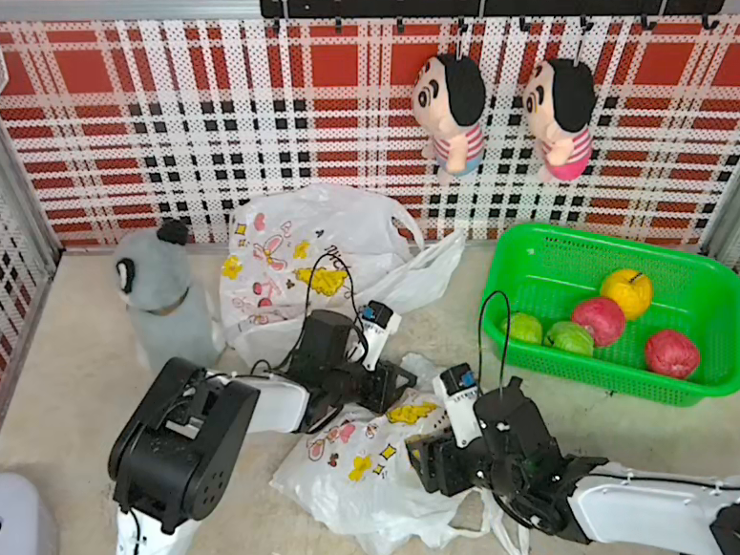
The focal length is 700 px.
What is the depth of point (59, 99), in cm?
104.5
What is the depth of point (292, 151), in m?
1.142
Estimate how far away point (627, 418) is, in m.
1.031
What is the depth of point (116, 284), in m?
0.937
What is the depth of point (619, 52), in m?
1.000
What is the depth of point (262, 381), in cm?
74.9
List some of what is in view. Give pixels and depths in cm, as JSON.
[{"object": "pink-dressed hanging doll", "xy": [560, 99], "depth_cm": 94.0}, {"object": "black hook rail", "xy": [644, 10], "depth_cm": 89.5}, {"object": "blue-dressed hanging doll", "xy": [450, 93], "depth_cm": 92.5}]
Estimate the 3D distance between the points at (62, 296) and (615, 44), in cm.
95.7
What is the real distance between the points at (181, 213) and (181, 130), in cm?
18.4
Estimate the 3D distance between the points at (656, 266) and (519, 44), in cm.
40.9
